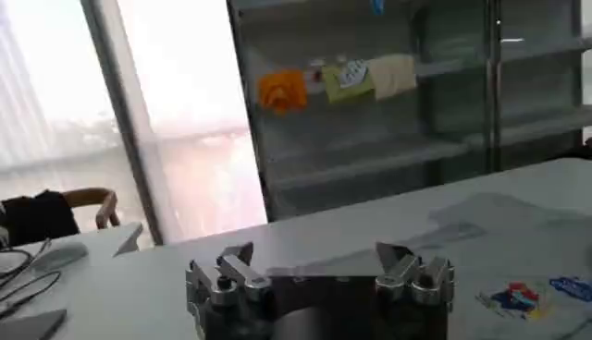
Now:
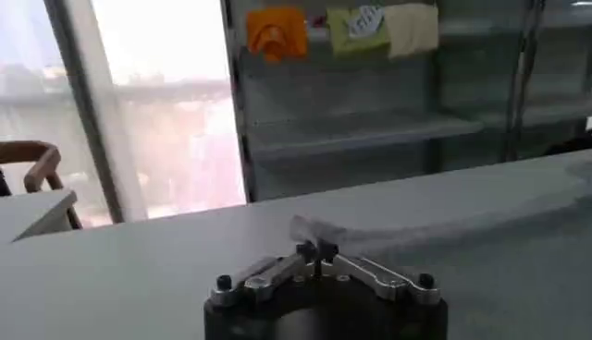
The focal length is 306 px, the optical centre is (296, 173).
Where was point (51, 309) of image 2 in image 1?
[151, 289]
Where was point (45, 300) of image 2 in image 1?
[146, 285]
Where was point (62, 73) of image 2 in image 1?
[116, 131]
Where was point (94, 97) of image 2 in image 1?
[140, 148]
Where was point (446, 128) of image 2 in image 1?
[434, 152]
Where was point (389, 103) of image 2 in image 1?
[388, 132]
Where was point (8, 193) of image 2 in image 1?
[78, 231]
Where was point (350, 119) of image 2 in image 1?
[352, 150]
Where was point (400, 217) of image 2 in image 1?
[364, 226]
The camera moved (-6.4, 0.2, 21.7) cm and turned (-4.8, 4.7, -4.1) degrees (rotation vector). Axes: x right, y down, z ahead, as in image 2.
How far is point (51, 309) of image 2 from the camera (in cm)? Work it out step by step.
In image 1: (151, 289)
Lens distortion: small
Without the rotation = (151, 289) rotated by (4.8, -4.7, 4.1) degrees = (116, 253)
Parallax in x = 116 - 51 = 65 px
Pixels from centre = 116 - 296 = -180 px
Depth = (focal length * move right - pixels from centre * move ahead) / parallax = (306 * (-6.4) - (-180) * 21.7) / 65 = (-1958.4 - (-3906)) / 65 = 1947.6 / 65 = 30.0 cm
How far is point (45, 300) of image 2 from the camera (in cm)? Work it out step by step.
In image 1: (146, 285)
Lens distortion: small
Without the rotation = (146, 285) rotated by (4.8, -4.7, 4.1) degrees = (111, 249)
Parallax in x = 111 - 45 = 66 px
Pixels from centre = 111 - 296 = -185 px
Depth = (focal length * move right - pixels from centre * move ahead) / parallax = (306 * (-6.4) - (-185) * 21.7) / 66 = (-1958.4 - (-4014.5)) / 66 = 2056.1 / 66 = 31.2 cm
